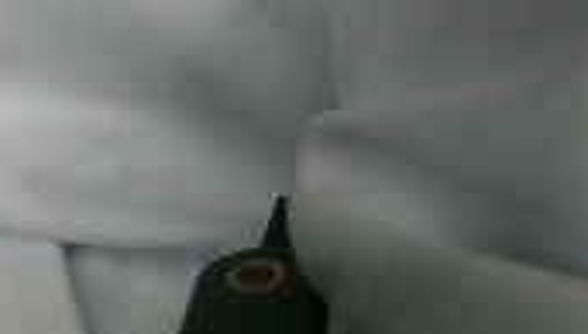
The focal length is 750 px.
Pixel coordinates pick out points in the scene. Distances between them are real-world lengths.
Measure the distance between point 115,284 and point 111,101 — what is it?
25mm

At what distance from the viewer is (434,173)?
73mm

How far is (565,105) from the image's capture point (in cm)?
6.4

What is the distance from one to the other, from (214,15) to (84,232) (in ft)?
0.113

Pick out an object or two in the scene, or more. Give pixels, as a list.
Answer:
- cloth (465, 43)

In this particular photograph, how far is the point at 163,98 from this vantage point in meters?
0.108

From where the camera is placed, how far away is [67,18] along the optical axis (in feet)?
0.355

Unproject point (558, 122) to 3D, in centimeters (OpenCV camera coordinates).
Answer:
(2.4, -0.4, 6.4)

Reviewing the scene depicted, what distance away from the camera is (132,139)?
4.25 inches

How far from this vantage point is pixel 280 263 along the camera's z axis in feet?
0.276

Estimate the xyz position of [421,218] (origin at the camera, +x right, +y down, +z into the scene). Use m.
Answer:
(0.013, 0.005, 0.073)

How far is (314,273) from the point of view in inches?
3.16

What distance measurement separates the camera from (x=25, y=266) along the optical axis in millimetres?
109
